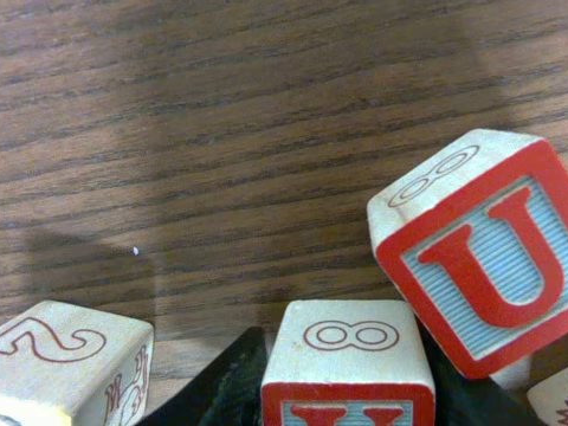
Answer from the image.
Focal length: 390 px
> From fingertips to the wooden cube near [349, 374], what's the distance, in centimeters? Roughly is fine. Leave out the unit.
3
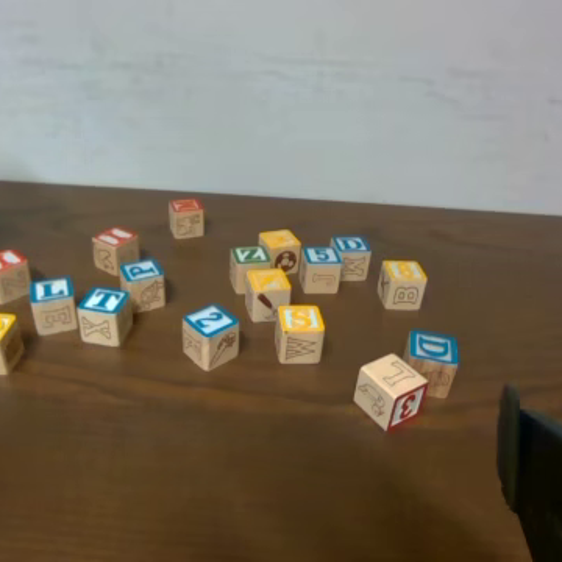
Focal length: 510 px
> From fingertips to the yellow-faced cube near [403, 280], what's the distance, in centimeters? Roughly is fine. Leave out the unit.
34
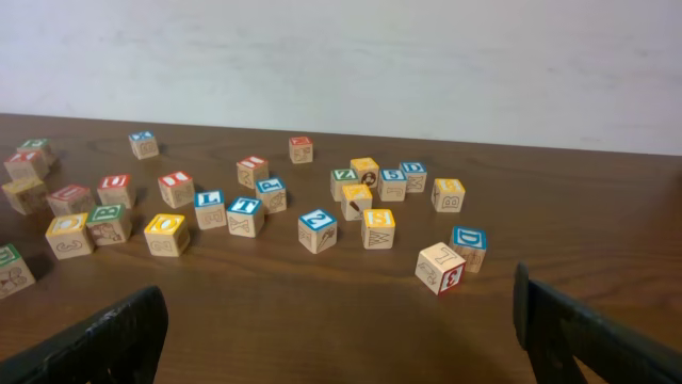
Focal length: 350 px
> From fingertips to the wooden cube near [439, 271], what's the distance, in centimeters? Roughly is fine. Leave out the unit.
23
